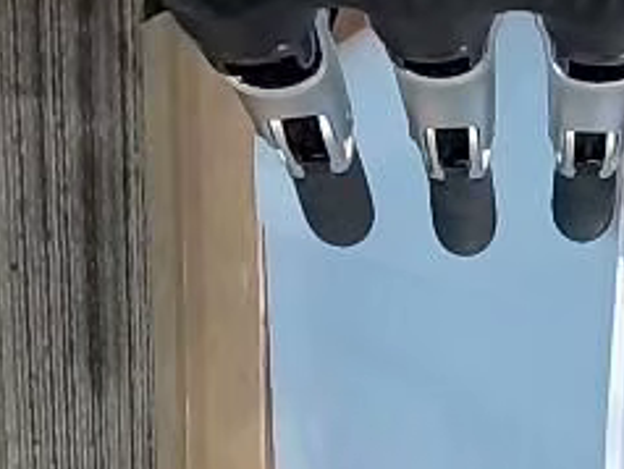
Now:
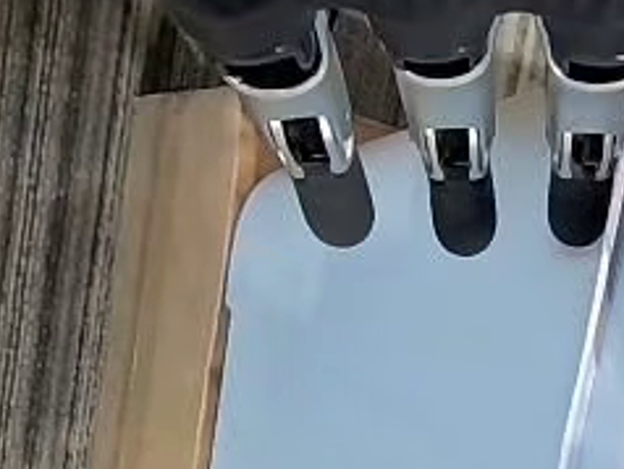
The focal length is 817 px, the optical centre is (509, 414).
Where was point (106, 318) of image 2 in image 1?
[147, 248]
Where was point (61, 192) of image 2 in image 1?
[87, 127]
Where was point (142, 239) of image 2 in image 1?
[172, 157]
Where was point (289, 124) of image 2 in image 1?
on the gripper
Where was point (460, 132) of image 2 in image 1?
on the gripper
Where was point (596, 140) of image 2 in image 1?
on the gripper
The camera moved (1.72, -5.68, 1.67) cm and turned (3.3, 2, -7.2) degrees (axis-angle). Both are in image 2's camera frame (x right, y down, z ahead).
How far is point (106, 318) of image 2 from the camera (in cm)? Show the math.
Same point in image 1: (147, 248)
Lens distortion: small
Corrected for the turn = (147, 248) rotated by (-3.3, -2, 7.2) degrees = (138, 248)
Parallax in y = 248 − 318 = -70 px
Pixels from centre = 248 − 414 = -166 px
Depth = (focal length × move down − pixels from centre × move ahead) / parallax = (817 × (-5.68) − (-166) × 1.67) / (-70) = (-4640.56 − (-277.22)) / (-70) = -4363.34 / (-70) = 62.3 cm
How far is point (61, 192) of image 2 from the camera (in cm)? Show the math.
Same point in image 1: (87, 127)
Lens distortion: small
Corrected for the turn = (87, 127) rotated by (-3.3, -2, 7.2) degrees = (96, 122)
Parallax in y = 122 − 192 = -70 px
Pixels from centre = 122 − 414 = -292 px
Depth = (focal length × move down − pixels from centre × move ahead) / parallax = (817 × (-5.68) − (-292) × 1.67) / (-70) = (-4640.56 − (-487.64)) / (-70) = -4152.92 / (-70) = 59.3 cm
